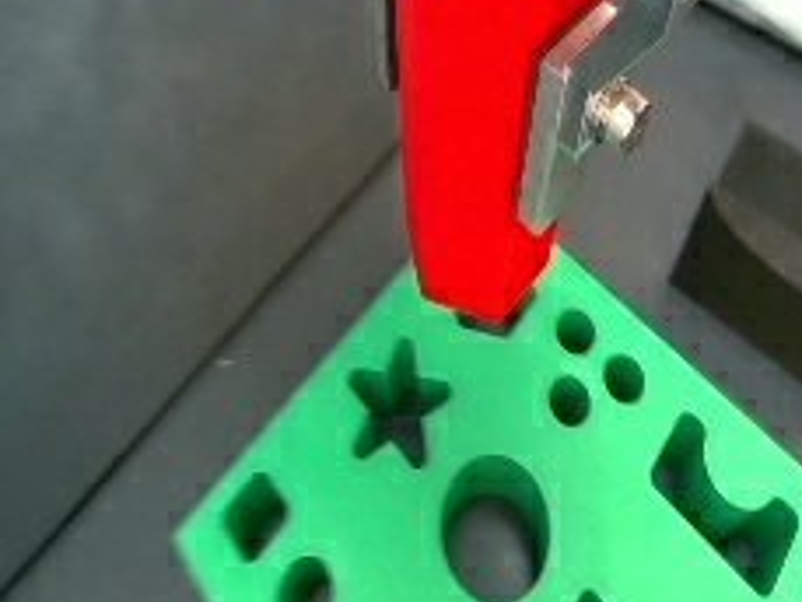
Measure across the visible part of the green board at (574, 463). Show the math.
Physical size: about 28.1 cm
Edges: (236, 463), (796, 463)
Apparent size = 796 - 236 = 560 px
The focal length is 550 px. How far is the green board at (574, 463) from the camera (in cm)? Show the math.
Depth = focal length * physical size / apparent size = 550 * 28.1 / 560 = 27.6 cm
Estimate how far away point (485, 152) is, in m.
0.132
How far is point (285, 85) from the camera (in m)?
0.383
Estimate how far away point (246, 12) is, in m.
0.368
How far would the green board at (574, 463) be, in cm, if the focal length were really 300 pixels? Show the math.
Depth = focal length * physical size / apparent size = 300 * 28.1 / 560 = 15.1 cm
